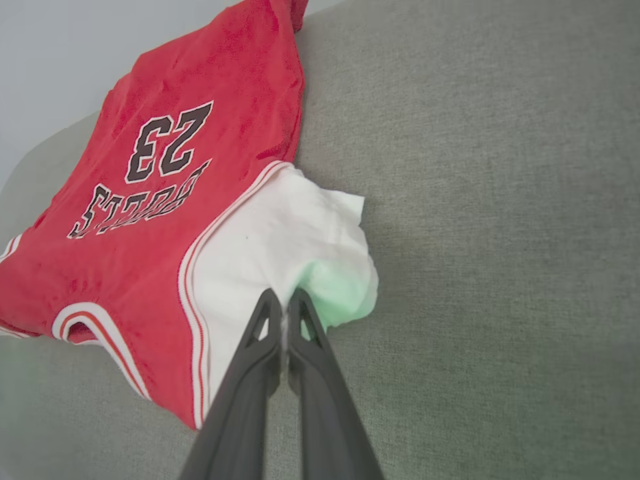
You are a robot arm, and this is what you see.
Measured from the camera, the spot at pixel column 463, row 204 is 19.8 cm away.
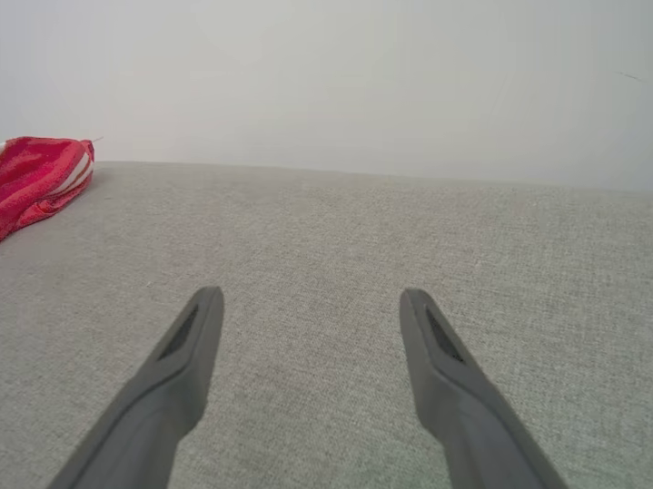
Measured from the camera, the spot at pixel column 405, row 254 is 21.8 cm away.
